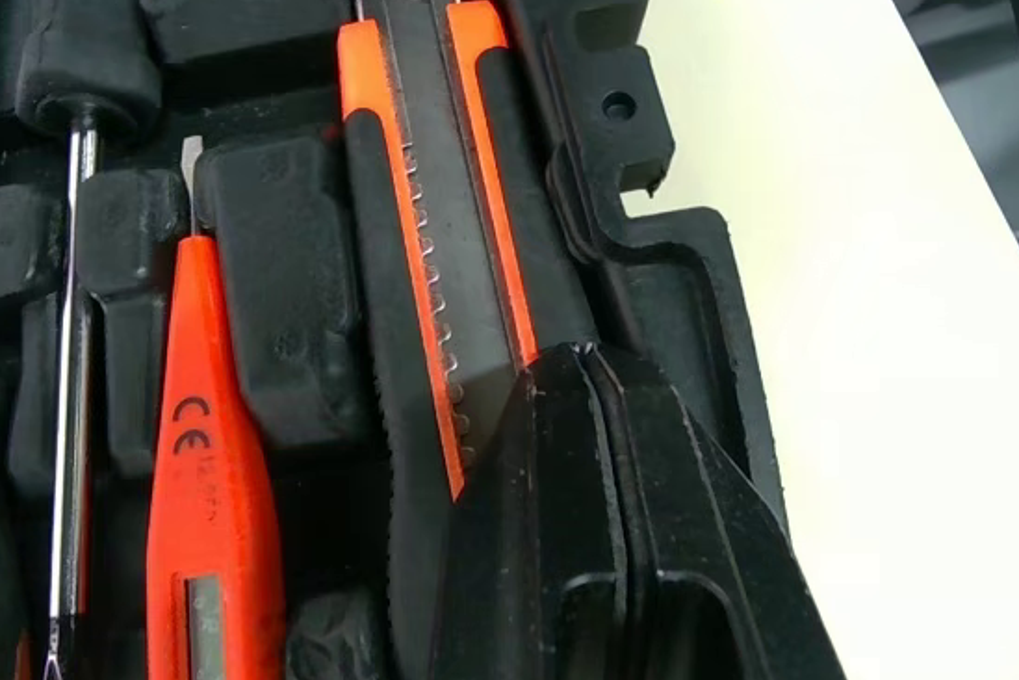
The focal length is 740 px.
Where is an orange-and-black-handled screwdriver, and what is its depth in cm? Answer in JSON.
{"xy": [216, 586], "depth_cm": 9.5}
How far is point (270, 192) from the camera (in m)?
0.111
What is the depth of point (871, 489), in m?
0.116
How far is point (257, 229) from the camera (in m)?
0.109
